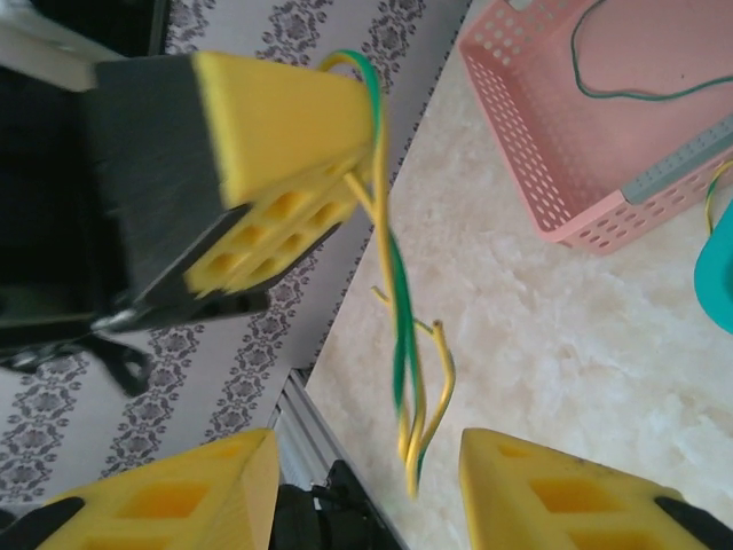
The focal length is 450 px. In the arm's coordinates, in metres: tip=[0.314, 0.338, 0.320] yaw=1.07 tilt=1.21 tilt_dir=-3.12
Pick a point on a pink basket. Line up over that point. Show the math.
Pink basket: at (604, 169)
Spot straight below the gripper: right of the image
Gap right in the image ≈ -0.035 m
Gap up in the image ≈ 0.264 m
Image right, in the arm's axes = (cos(yaw), sin(yaw)) = (cos(1.07), sin(1.07)) = (0.480, 0.877)
Image up, in the arm's axes = (-sin(yaw), cos(yaw)) = (-0.877, 0.480)
Move = gap right · image right + gap up · image up = -0.035 · (0.480, 0.877) + 0.264 · (-0.877, 0.480) = (-0.248, 0.096) m
New position = tip + move = (0.314, 0.338) + (-0.248, 0.096) = (0.066, 0.434) m
Distance to move = √((-0.248)² + 0.096²) = 0.266 m
Lined up to begin with (within 0.02 m)? 0.266 ≥ 0.02, so no
